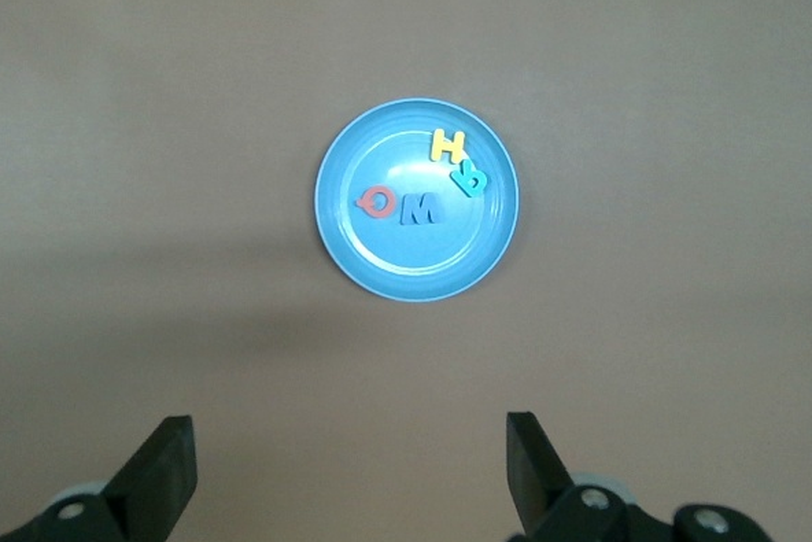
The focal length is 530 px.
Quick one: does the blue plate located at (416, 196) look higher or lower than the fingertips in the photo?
In the photo, the blue plate located at (416, 196) appears higher than the fingertips.
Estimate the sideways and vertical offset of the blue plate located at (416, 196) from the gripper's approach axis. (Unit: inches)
Go 1.7 in right and 1.8 in up.
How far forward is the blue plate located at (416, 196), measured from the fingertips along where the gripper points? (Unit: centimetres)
Roughly 38.0 cm.
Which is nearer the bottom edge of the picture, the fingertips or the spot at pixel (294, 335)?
The fingertips are nearer the bottom of the picture than the spot at pixel (294, 335).
